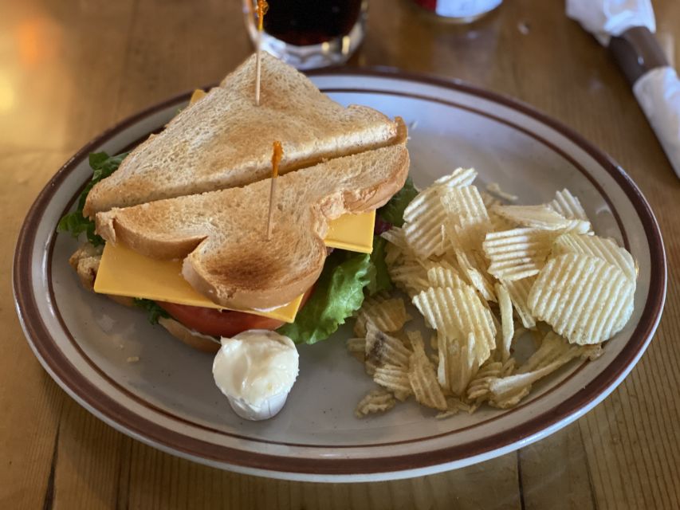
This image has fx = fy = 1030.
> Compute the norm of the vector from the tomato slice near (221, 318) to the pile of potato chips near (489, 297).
0.12 meters
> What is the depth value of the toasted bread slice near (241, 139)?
0.49 meters
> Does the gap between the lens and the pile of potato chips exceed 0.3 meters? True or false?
True
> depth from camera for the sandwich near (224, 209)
0.47 meters
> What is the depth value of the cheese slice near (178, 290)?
0.44 meters
